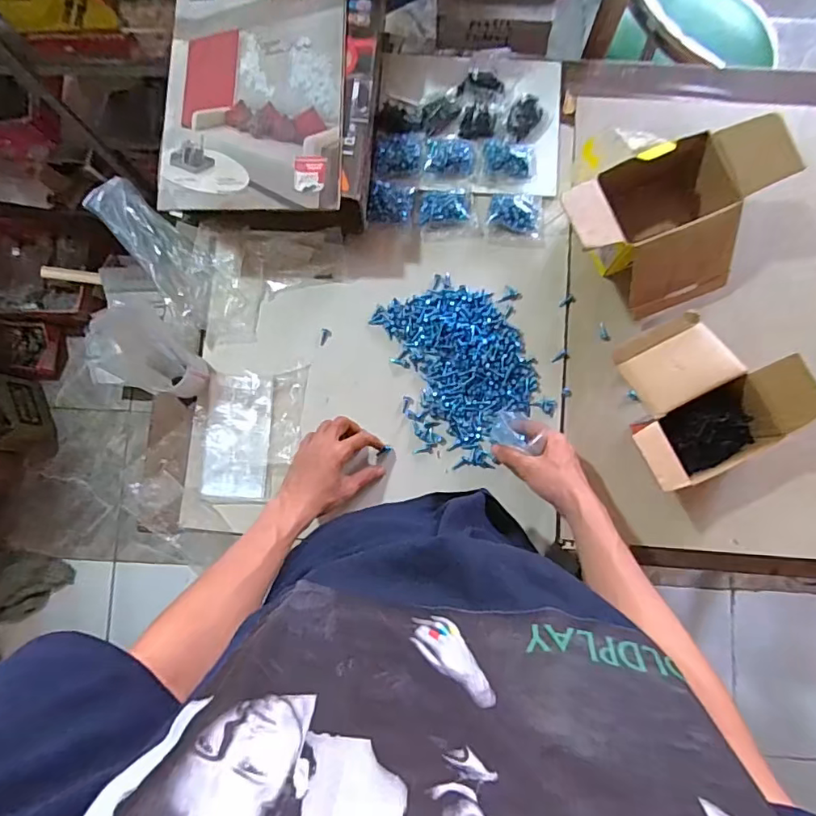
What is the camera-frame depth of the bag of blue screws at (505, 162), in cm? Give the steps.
Edge pixels: (482, 160), (534, 160)
Physical size across the line of sight: about 6.8 cm
Size in the image = 534 - 482 = 52 px
Focal length: about 530 px
Distance from the camera = focal length * physical size / size in the image = 530 * 6.8 / 52 = 69.3 cm
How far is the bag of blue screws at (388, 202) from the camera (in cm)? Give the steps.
Edge pixels: (368, 202), (415, 202)
Physical size across the line of sight: about 6.3 cm
Size in the image = 415 - 368 = 47 px
Distance from the camera = focal length * physical size / size in the image = 530 * 6.3 / 47 = 71.0 cm
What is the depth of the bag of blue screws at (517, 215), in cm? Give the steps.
Edge pixels: (485, 218), (543, 218)
Physical size across the line of sight: about 7.7 cm
Size in the image = 543 - 485 = 58 px
Distance from the camera = focal length * physical size / size in the image = 530 * 7.7 / 58 = 70.4 cm
